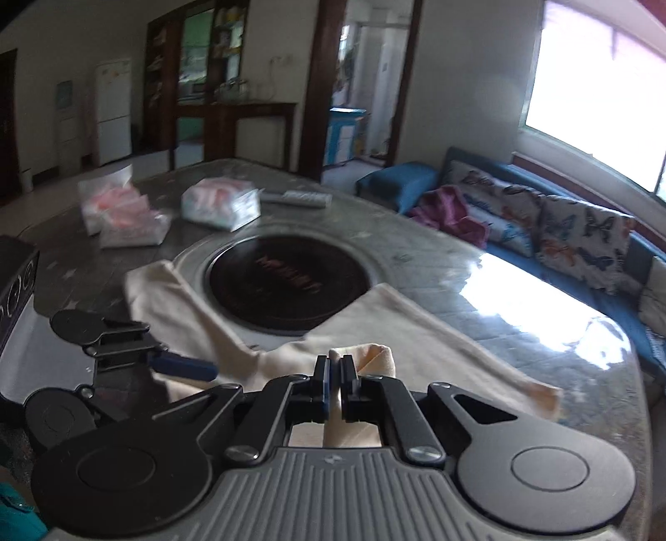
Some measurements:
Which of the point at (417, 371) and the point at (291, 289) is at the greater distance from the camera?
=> point at (291, 289)
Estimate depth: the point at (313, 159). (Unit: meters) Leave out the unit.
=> 2.481
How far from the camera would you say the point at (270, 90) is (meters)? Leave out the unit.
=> 2.194
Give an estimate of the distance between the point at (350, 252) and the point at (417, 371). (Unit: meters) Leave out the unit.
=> 0.246
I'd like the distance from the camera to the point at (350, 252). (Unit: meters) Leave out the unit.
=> 0.496
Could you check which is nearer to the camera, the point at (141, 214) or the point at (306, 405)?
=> point at (306, 405)
